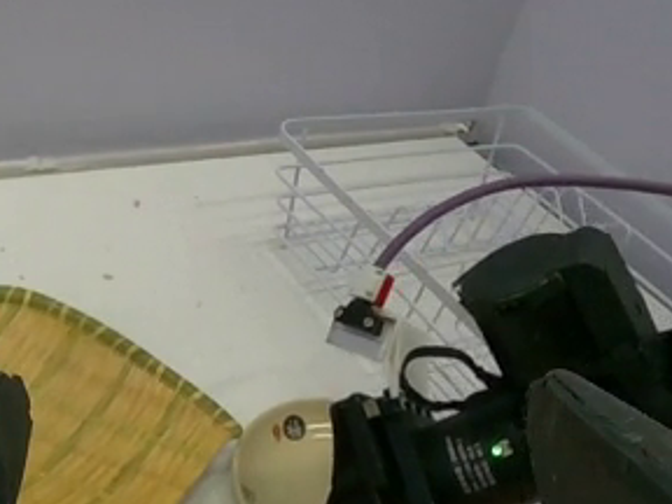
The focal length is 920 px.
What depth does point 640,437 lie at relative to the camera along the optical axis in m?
0.11

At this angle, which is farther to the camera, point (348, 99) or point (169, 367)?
point (348, 99)

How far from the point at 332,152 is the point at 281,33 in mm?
140

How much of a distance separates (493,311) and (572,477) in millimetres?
277

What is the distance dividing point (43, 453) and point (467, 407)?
0.25 metres

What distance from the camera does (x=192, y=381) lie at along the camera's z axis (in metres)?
0.62

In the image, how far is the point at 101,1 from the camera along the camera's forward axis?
750 millimetres

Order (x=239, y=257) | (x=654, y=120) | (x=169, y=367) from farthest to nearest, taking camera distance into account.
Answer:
(x=654, y=120), (x=239, y=257), (x=169, y=367)

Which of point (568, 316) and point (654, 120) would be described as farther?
point (654, 120)

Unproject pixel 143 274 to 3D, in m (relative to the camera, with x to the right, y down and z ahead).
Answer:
(-0.149, 0.017, 0.702)

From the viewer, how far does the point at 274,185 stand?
34.21 inches

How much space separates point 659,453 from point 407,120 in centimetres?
97.9

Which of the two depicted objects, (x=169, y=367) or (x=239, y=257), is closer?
(x=169, y=367)

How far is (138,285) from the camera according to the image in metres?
0.69

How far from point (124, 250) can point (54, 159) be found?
13.3 centimetres

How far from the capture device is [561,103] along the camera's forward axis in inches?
40.61

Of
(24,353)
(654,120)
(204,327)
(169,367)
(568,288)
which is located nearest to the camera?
(568,288)

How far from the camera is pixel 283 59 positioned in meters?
0.90

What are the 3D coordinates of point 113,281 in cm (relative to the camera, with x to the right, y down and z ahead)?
(-16.9, 2.2, 68.6)

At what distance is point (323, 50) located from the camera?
0.93 m

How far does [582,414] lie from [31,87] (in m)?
0.72

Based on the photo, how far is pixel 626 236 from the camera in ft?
3.21

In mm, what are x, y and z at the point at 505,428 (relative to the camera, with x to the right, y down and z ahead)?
(79, 82, 426)
